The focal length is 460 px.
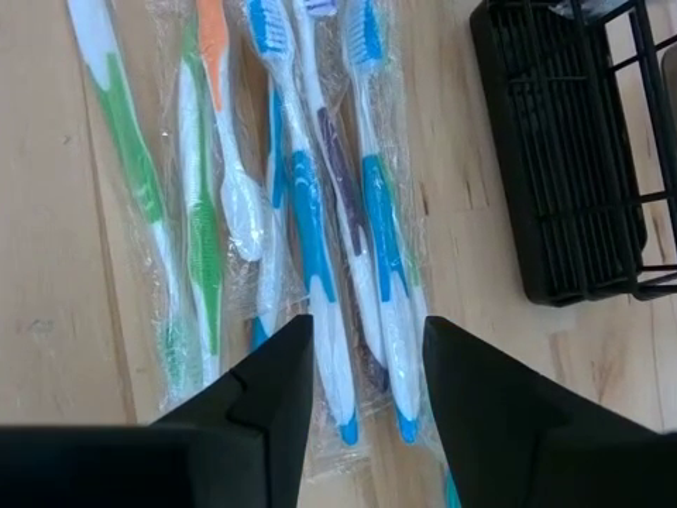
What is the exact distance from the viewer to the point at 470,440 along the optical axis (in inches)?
3.12

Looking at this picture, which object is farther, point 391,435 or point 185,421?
point 391,435

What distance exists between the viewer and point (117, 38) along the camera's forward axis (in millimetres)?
169

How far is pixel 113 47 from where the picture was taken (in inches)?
6.38

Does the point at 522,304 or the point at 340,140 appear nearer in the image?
the point at 340,140

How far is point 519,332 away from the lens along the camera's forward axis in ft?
0.761

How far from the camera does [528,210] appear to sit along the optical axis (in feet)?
0.733

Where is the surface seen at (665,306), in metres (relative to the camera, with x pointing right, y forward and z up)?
(0.195, 0.277, -0.032)

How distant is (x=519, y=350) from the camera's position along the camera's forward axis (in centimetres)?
23.1

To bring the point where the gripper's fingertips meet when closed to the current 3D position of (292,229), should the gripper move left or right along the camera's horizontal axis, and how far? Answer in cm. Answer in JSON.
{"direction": "left", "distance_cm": 2.6}

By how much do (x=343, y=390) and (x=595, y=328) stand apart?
0.517 feet

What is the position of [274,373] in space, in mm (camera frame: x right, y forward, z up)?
(-10, 74, -19)

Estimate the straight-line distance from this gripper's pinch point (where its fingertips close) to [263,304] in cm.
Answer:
7.5

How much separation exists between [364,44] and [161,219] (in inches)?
4.09

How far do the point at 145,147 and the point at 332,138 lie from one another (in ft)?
0.233

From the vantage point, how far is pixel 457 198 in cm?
22.4

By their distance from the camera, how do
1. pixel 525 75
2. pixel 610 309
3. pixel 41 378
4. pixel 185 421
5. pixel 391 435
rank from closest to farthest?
1. pixel 185 421
2. pixel 41 378
3. pixel 391 435
4. pixel 525 75
5. pixel 610 309

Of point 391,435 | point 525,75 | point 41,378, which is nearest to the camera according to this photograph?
point 41,378

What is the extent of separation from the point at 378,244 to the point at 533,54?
0.130m

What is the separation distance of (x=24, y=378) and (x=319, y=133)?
5.35 inches

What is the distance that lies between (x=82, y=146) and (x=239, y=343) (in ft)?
0.303

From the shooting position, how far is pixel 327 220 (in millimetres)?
180

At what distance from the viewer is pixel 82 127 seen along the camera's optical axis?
0.533 feet

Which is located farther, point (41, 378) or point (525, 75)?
point (525, 75)

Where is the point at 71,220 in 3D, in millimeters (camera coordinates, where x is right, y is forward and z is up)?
(-94, 158, 12)

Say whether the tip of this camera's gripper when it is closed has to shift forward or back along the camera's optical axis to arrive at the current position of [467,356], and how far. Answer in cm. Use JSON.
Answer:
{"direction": "back", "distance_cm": 2.7}

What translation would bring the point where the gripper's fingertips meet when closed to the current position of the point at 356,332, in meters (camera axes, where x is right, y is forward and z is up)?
(-0.001, 0.076, -0.013)
